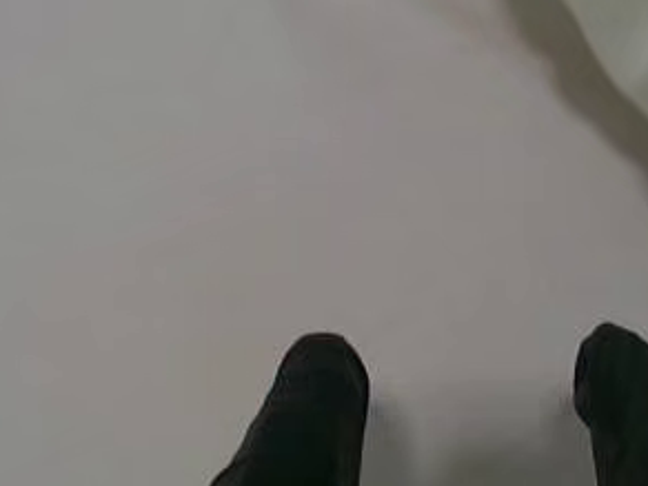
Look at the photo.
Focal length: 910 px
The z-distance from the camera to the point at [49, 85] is 21.9 centimetres.
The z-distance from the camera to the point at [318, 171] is 19.7 centimetres.
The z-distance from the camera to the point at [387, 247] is 18.8 centimetres.
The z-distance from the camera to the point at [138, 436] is 18.1 centimetres.
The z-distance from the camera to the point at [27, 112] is 21.7 centimetres.
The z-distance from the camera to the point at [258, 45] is 21.1 centimetres.
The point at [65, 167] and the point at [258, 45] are 5.1 centimetres apart.
